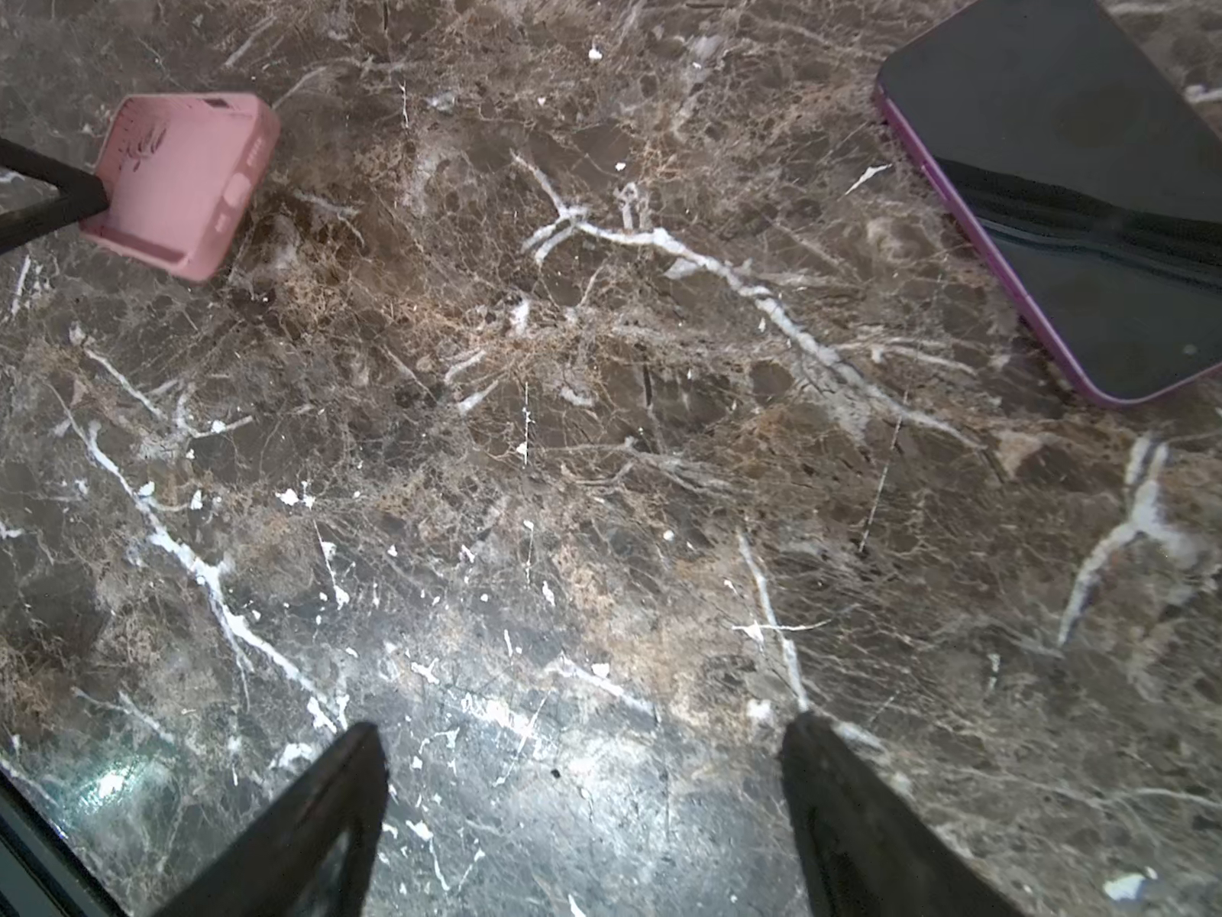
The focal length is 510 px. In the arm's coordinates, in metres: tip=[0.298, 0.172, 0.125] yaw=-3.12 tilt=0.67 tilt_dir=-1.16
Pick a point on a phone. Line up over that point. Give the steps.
Phone: pixel (1154, 265)
Where the gripper would land: (663, 635)
Error right in the image ≈ 0.164 m
Error up in the image ≈ 0.117 m
Image right, in the arm's axes = (cos(yaw), sin(yaw)) = (cos(-3.12), sin(-3.12)) = (-1.000, -0.022)
Image up, in the arm's axes = (-sin(yaw), cos(yaw)) = (0.022, -1.000)
Move = error right × image right + error up × image up = 0.164 × (-1.000, -0.022) + 0.117 × (0.022, -1.000) = (-0.161, -0.121) m
Goal = tip + move = (0.298, 0.172) + (-0.161, -0.121) = (0.137, 0.051) m
Distance to move = √((-0.161)² + (-0.121)²) = 0.201 m
Lined up already (within 0.02 m)? 0.201 ≥ 0.02, so no
